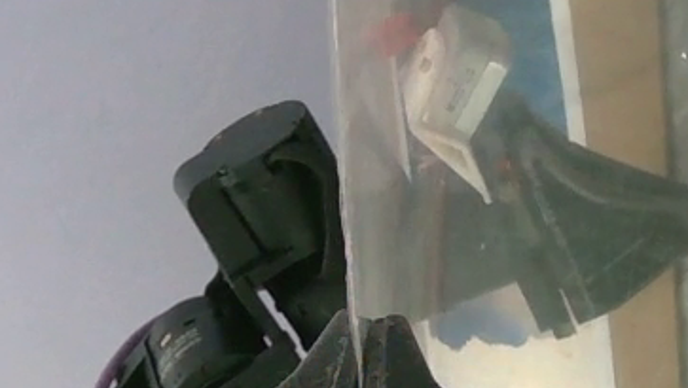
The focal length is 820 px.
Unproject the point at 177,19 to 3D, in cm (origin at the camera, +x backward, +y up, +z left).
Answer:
(-74.8, 15.4, 14.6)

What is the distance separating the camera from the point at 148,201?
746mm

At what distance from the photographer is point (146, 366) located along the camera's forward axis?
39.9cm

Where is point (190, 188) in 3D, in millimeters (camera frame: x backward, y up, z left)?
(-357, 2, 65)

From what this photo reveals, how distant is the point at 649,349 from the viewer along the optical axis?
0.458 metres

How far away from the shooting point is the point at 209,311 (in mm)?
394

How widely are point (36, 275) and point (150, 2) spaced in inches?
10.07

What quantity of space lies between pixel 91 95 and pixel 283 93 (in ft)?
0.552

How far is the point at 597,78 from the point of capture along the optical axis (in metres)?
0.468

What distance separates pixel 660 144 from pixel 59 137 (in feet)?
1.657

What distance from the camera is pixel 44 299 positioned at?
2.372ft

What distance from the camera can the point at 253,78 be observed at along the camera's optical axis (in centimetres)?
77.0

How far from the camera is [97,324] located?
0.736 m

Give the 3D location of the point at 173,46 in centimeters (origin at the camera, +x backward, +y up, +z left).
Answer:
(-74.7, 13.0, 15.0)

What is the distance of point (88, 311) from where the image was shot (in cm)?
73.3
